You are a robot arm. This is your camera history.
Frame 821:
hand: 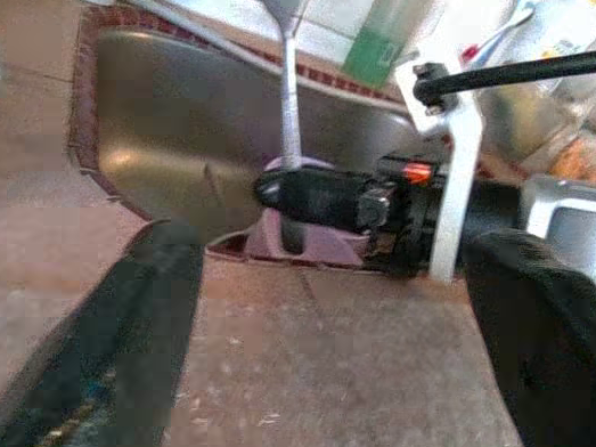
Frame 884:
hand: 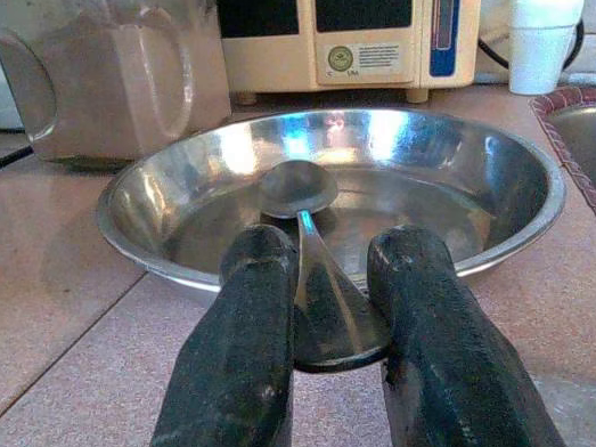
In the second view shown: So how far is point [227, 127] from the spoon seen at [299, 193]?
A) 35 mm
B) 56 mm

B

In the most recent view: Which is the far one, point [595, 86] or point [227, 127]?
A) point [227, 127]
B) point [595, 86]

B

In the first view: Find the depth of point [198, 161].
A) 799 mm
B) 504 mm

B

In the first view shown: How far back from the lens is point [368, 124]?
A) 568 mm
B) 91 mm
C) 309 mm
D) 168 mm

A

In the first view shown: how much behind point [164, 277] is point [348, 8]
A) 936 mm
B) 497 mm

B

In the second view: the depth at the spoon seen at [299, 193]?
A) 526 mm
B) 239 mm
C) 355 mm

B

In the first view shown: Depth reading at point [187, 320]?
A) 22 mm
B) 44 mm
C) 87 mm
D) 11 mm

C

